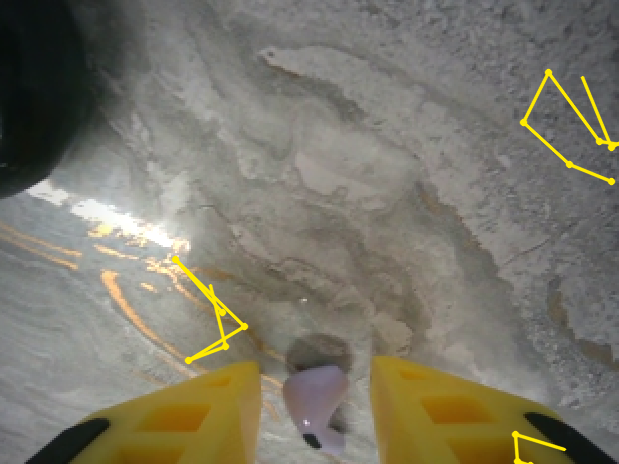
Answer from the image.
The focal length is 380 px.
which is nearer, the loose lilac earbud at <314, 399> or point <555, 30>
point <555, 30>
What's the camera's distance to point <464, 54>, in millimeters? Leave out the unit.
68
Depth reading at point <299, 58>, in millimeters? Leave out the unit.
69
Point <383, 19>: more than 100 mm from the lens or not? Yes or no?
No
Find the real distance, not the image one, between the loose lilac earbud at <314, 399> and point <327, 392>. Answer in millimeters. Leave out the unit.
3
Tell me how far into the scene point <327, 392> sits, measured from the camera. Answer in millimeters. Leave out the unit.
92
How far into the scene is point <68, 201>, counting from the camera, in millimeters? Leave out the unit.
80
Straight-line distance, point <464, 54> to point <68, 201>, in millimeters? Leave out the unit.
85
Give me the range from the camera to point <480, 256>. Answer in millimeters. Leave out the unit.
85
